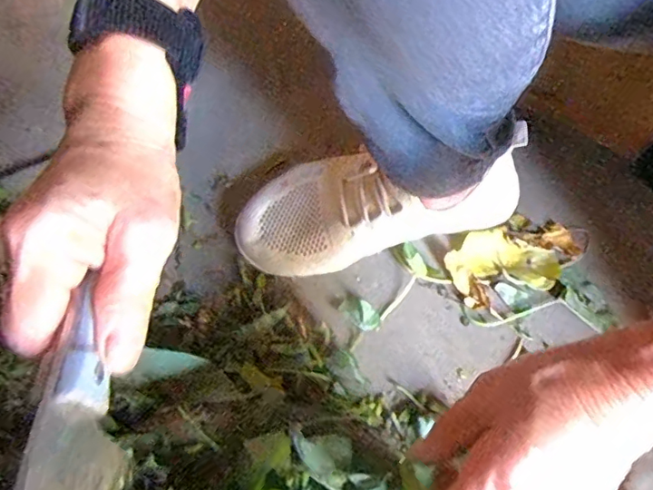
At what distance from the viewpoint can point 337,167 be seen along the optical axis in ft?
1.500

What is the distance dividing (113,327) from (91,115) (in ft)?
0.309

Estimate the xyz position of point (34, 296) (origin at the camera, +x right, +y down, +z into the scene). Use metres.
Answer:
(-0.111, 0.019, 0.205)

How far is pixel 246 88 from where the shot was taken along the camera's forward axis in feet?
1.580

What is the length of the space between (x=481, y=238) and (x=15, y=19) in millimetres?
529

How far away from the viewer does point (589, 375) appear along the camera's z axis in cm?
23.9

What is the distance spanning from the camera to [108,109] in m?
0.237

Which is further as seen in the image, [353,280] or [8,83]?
[8,83]

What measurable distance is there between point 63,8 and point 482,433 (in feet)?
2.103

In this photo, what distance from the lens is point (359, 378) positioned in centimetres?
41.7

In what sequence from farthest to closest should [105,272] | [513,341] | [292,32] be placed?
[292,32] → [513,341] → [105,272]

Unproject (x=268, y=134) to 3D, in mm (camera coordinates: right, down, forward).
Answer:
(-53, -102, 500)

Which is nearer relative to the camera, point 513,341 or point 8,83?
point 513,341

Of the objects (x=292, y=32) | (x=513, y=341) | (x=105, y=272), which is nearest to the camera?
(x=105, y=272)

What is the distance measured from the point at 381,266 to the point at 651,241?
0.228 metres

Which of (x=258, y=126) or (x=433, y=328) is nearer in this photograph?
(x=433, y=328)

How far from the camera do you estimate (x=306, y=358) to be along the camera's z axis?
1.364 feet

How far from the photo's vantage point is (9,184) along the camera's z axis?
46.8cm

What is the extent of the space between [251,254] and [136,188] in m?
0.212

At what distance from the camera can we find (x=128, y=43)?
0.790 feet

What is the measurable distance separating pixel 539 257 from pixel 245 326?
25.5cm

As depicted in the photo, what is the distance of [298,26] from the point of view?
19.12 inches

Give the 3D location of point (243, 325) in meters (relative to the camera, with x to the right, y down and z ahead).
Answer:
(-0.065, 0.063, 0.426)
